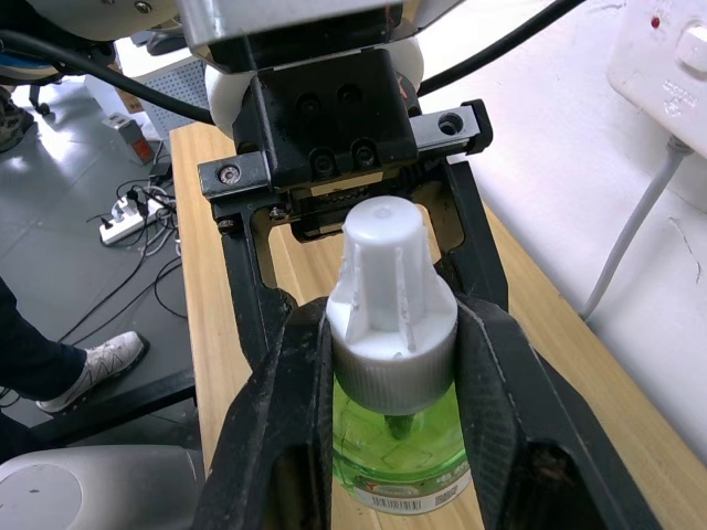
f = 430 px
1. Planning a pinch grasp on the white cap: how wide is it?
A) 4.4 cm B) 2.5 cm
B
2. dist the bottle at column 401, row 463 to the white cap at column 391, row 309?
A) 9.1 cm B) 4.2 cm
B
3. The white cap length?
A) 3.0 cm B) 1.5 cm C) 4.3 cm D) 2.1 cm
C
